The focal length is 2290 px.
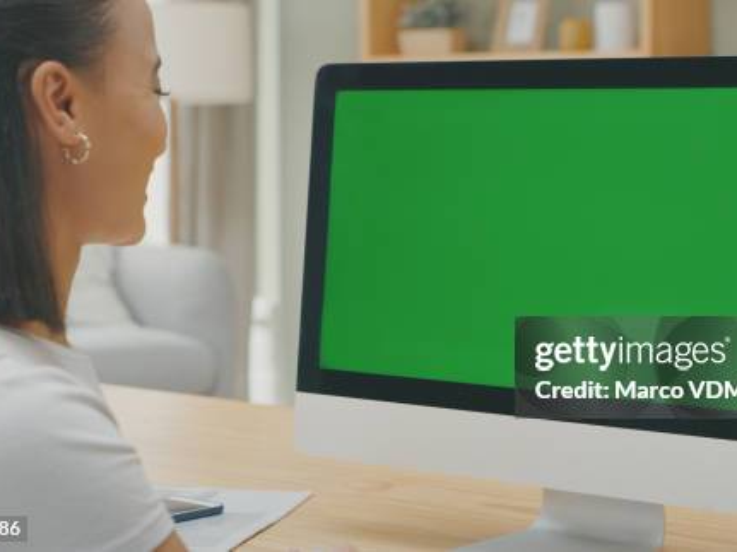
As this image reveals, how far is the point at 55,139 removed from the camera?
143cm

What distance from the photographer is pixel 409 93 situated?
208cm

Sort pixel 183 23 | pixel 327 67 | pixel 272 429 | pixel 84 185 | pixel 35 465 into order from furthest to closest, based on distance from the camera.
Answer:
pixel 183 23, pixel 272 429, pixel 327 67, pixel 84 185, pixel 35 465

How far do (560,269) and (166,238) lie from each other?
20.0 ft

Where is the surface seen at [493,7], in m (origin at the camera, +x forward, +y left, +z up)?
(6.80, -0.37, 0.80)

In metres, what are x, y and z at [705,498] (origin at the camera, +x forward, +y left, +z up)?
(1.80, -0.27, -0.18)

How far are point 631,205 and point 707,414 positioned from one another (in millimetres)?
191

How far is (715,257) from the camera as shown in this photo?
181cm

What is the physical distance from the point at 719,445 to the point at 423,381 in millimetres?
339

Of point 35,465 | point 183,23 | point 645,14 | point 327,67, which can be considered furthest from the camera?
point 183,23

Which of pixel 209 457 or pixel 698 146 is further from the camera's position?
pixel 209 457

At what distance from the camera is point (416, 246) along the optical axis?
6.74 feet

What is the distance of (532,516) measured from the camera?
2116 millimetres

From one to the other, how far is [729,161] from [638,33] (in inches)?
174

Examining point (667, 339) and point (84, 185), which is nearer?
point (84, 185)

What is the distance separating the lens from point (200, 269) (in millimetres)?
6416

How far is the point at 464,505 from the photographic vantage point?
85.9 inches

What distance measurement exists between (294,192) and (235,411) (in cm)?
495

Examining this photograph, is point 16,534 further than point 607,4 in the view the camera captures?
No

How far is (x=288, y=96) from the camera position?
775 centimetres

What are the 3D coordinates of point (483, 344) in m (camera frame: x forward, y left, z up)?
(1.97, -0.10, -0.06)

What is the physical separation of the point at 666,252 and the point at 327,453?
1.45ft

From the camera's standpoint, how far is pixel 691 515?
2101 mm
